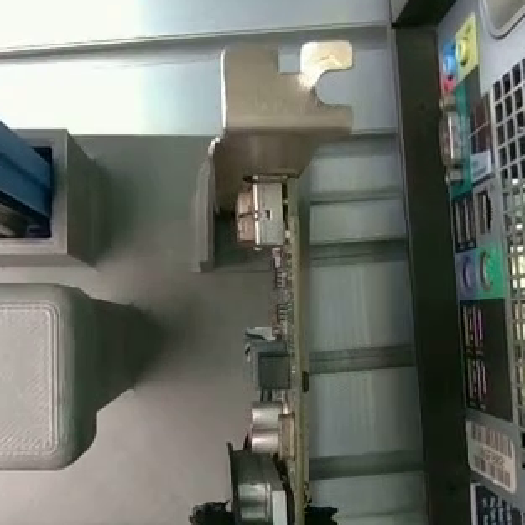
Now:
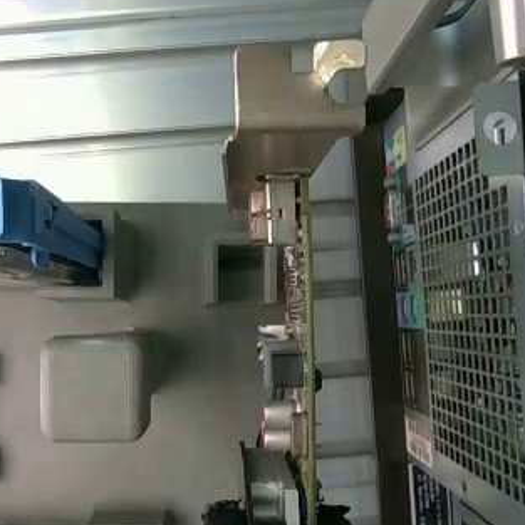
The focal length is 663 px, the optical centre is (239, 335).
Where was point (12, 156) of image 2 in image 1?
out of view
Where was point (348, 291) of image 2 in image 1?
[386, 254]
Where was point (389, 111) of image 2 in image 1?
[448, 4]
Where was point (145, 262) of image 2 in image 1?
[116, 214]
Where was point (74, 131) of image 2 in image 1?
[24, 42]
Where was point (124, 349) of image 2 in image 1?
[42, 305]
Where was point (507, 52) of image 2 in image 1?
out of view
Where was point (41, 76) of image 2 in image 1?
out of view
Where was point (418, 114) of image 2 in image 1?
out of view
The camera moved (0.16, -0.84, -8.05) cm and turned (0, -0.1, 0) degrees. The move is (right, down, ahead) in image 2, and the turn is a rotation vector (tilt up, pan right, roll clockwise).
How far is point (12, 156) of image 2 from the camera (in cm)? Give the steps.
Match in image 1: out of view, so can't triangulate
Depth by eye ≈ 32.3 cm
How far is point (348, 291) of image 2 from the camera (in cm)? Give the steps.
Match in image 1: (386, 254)
Lens distortion: small
With the camera's turn undone = (386, 254) rotated by (0, 0.1, 0) degrees = (387, 254)
Disparity in x = 387 - 348 = 39 px
Pixels from centre = 387 - 239 = 148 px
Depth = (focal length · move right - pixels from centre · move ahead) / disparity = (663 · 0.16 - 148 · (-8.05)) / 39 = (106.08 - (-1191.4)) / 39 = 1297.48 / 39 = 33.3 cm
